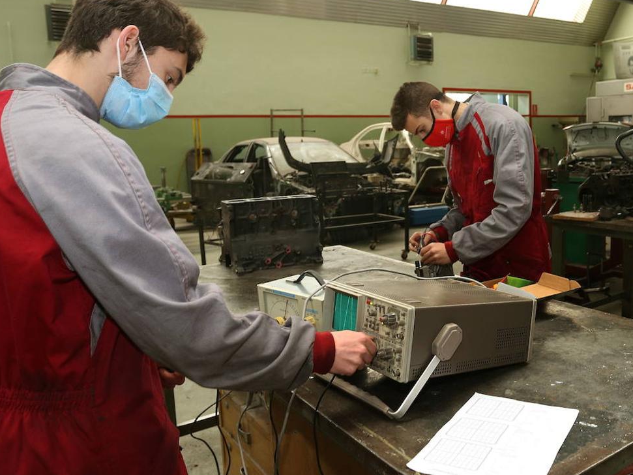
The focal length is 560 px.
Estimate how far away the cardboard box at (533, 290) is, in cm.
184.7
